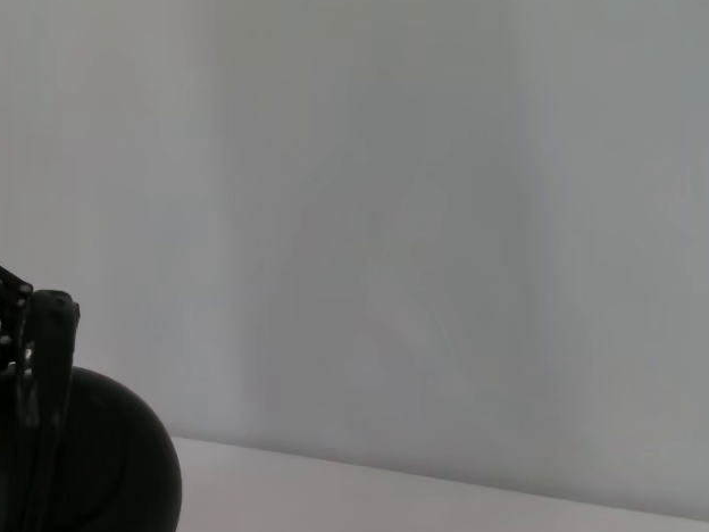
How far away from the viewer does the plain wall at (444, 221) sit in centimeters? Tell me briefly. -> It's about 46.8 cm away.
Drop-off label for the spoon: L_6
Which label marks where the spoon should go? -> The spoon should go to L_6.
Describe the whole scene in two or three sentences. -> A plain, pale grey wall fills most of the view, with a flat whitish surface running along the bottom. A dark, rounded part and a black upright piece, probably belonging to the gripper, show at the lower left edge. Nothing else is resting on the visible part of the surface.
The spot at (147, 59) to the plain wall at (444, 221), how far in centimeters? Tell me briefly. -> Around 28.5 cm.
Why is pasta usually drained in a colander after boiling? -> The holes in a colander let the water run out while keeping the pasta in.
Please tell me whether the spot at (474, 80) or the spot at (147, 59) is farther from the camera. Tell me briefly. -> Probably the spot at (147, 59).
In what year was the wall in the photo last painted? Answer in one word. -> Unknown
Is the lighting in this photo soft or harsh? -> The lighting is soft, with only faint, blurry shading.
